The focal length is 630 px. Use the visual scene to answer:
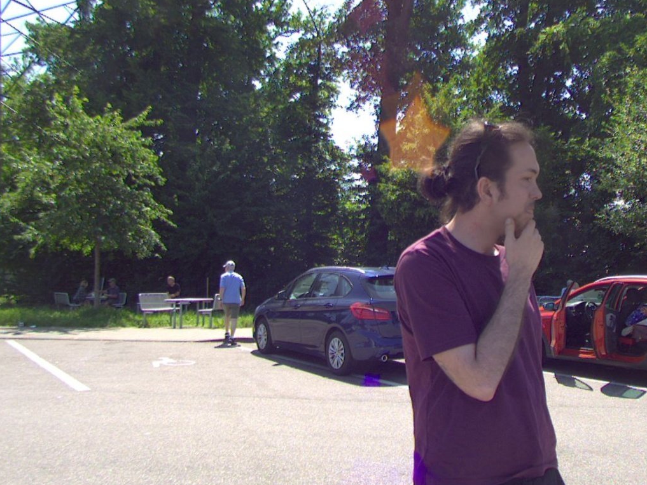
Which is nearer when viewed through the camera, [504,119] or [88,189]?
[504,119]

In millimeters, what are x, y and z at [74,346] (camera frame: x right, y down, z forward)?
(-4805, 1963, 12530)

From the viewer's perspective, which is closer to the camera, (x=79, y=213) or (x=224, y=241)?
(x=79, y=213)

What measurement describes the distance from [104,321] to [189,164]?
1207 centimetres

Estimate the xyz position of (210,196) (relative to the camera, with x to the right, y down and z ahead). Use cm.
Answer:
(-470, -183, 2691)

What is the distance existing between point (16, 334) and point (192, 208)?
42.7ft

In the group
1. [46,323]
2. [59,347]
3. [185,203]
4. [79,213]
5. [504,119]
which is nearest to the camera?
[504,119]

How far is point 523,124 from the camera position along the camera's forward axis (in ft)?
5.19

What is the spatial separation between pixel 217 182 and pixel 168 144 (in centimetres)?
254

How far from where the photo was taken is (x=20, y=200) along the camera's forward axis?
31113mm

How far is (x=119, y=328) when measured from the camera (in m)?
16.0

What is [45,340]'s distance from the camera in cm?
1367

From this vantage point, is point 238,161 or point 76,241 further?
point 238,161

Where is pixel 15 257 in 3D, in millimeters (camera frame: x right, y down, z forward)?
(-14526, 746, 31012)

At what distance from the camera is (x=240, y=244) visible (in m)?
27.8

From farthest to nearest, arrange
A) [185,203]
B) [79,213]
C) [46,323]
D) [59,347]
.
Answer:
[185,203], [79,213], [46,323], [59,347]

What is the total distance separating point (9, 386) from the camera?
817cm

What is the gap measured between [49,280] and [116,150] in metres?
15.1

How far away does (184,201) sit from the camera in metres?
26.9

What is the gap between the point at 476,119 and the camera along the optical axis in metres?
1.55

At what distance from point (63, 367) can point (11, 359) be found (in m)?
1.63

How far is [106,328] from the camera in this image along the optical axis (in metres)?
15.8

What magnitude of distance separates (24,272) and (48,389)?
26524 millimetres
